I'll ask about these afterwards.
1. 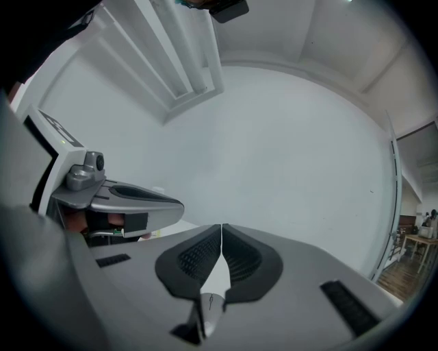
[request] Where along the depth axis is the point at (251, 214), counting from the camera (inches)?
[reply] From the lens, the point at (251, 214) is about 27.3 inches away.
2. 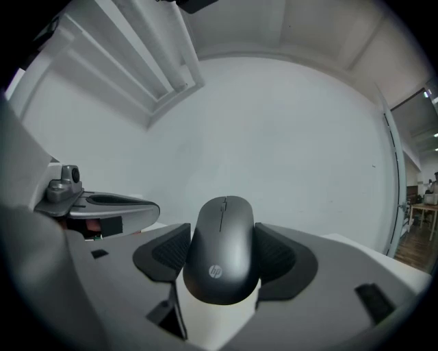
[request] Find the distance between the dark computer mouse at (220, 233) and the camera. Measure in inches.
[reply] The camera's distance to the dark computer mouse at (220, 233) comes out to 2.9 inches.
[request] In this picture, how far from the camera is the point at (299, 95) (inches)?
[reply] The point at (299, 95) appears at a camera distance of 25.7 inches.
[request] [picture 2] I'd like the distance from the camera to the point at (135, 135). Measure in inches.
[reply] The camera sees the point at (135, 135) at a depth of 29.6 inches.
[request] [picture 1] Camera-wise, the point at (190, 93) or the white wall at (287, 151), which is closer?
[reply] Of the point at (190, 93) and the white wall at (287, 151), the lower depth value goes to the white wall at (287, 151).
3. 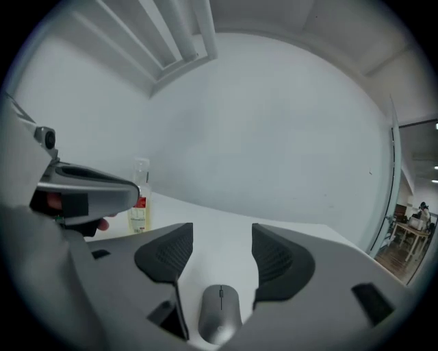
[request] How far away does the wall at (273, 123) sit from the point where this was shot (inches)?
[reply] The camera's distance to the wall at (273, 123) comes out to 24.5 inches.
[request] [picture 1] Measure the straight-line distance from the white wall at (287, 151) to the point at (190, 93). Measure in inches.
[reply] distance from the white wall at (287, 151) to the point at (190, 93) is roughly 45.2 inches
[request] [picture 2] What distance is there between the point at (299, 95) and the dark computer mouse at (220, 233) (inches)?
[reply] The vector from the point at (299, 95) to the dark computer mouse at (220, 233) has a length of 46.2 inches.
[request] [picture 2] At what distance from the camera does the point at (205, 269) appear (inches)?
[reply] The point at (205, 269) is at a depth of 2.3 inches.
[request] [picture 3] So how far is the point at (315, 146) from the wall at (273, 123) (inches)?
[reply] Measured point to point, the point at (315, 146) and the wall at (273, 123) are 14.3 inches apart.
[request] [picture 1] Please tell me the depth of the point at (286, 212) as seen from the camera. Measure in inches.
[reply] The distance from the camera to the point at (286, 212) is 25.7 inches.
